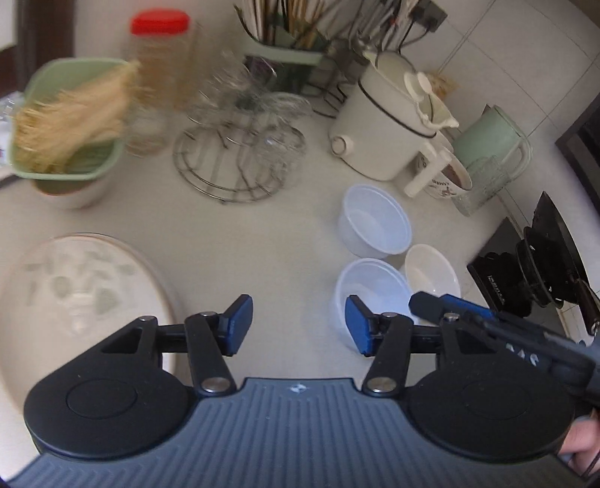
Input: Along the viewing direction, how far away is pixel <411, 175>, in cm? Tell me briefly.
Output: Depth: 59.1 cm.
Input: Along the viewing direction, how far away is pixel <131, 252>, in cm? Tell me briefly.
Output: Depth: 23.4 cm.
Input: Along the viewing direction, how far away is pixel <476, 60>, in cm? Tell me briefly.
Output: Depth: 71.3 cm.
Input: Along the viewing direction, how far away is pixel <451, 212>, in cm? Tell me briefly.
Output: Depth: 59.0 cm.
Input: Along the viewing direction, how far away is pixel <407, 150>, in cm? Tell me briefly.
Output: Depth: 44.5 cm.
